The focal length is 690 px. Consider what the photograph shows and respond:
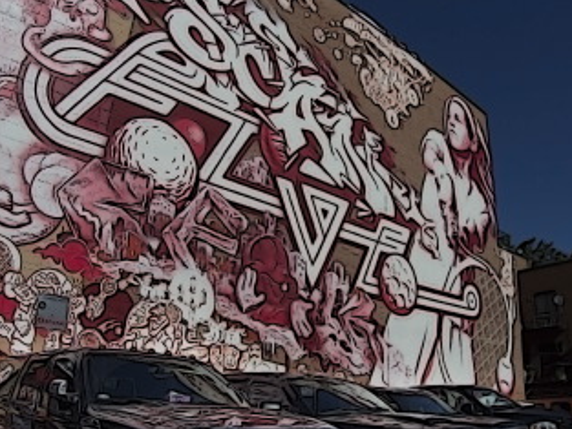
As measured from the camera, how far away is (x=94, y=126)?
14.2m

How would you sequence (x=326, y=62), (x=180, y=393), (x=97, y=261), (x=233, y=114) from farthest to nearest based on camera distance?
(x=326, y=62)
(x=233, y=114)
(x=97, y=261)
(x=180, y=393)

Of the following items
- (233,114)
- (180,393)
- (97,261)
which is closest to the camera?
(180,393)

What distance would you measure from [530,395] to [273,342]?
2282 centimetres

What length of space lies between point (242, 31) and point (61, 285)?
27.3 ft

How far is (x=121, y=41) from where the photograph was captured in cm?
1512

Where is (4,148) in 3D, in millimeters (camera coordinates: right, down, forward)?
(-4871, -1136, 12826)

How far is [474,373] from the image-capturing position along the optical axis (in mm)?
23557

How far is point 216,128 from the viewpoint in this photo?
54.2 feet

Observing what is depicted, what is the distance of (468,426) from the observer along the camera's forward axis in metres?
7.72

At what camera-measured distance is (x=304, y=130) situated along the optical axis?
1896cm

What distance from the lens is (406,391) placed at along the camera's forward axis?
11411 millimetres

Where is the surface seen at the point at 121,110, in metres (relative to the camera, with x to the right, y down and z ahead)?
(-3.30, -2.12, 14.73)

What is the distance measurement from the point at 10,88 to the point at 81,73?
1552 mm

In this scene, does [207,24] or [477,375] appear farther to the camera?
[477,375]

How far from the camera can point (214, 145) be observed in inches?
644

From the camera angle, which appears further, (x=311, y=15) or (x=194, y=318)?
(x=311, y=15)

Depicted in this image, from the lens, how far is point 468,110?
27.9 metres

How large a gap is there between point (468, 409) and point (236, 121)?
8670 millimetres

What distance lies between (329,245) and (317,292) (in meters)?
1.44

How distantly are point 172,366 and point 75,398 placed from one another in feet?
4.06

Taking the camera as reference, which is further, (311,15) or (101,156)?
(311,15)

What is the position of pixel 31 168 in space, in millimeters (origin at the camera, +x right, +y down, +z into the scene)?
(-4515, -806, 13113)
